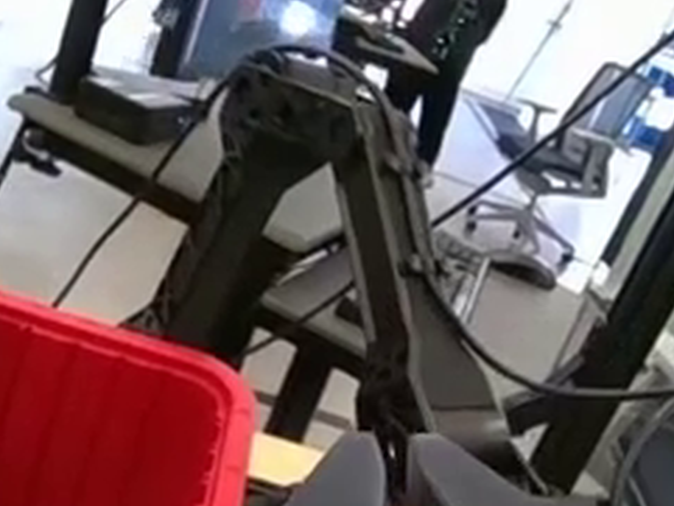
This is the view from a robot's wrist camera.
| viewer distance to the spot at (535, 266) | 157.6 cm. |
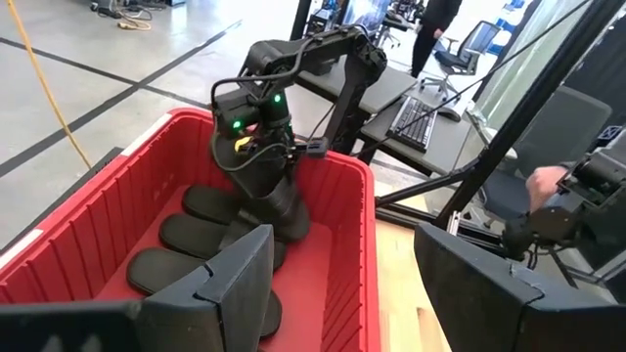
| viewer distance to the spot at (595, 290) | 221.0 cm. |
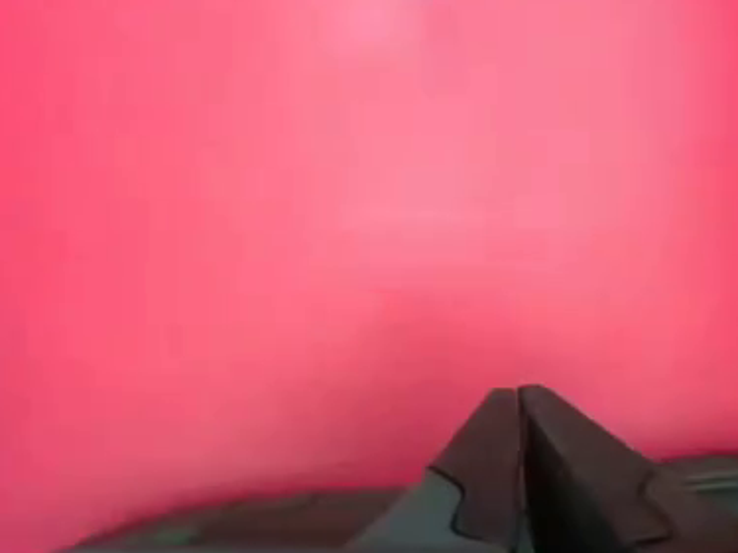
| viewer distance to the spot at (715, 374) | 17.3 cm. |
